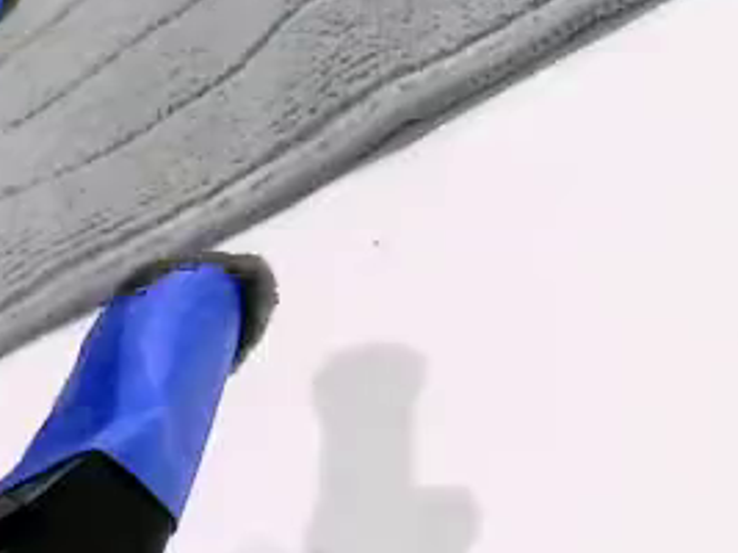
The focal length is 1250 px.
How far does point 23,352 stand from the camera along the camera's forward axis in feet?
0.73

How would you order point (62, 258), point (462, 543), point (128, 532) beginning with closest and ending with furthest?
point (128, 532) < point (462, 543) < point (62, 258)

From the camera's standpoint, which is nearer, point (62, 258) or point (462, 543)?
point (462, 543)

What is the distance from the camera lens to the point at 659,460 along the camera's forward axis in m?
0.14

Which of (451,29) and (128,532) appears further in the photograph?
(451,29)

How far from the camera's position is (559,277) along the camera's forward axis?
155 millimetres

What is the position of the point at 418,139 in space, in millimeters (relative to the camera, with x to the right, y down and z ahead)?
(7, -20, 179)

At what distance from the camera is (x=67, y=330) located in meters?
0.22

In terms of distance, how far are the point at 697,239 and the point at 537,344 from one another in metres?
0.02

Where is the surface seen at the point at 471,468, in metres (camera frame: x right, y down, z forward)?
(0.012, 0.023, 0.154)

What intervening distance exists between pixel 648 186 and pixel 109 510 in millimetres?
81

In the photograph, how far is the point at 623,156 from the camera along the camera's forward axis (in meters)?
0.16

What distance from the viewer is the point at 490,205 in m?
0.17

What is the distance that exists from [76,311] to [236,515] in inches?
2.32

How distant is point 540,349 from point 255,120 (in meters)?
0.07

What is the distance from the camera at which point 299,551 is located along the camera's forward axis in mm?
165

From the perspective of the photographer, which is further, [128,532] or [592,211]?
[592,211]

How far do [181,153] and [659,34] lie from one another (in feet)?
0.29

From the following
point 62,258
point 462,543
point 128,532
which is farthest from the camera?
point 62,258

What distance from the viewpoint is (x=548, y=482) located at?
0.15m

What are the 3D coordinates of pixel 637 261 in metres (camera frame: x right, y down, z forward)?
(0.032, -0.002, 0.150)

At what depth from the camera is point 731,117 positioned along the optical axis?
0.15 metres

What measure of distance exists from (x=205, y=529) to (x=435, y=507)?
0.125ft
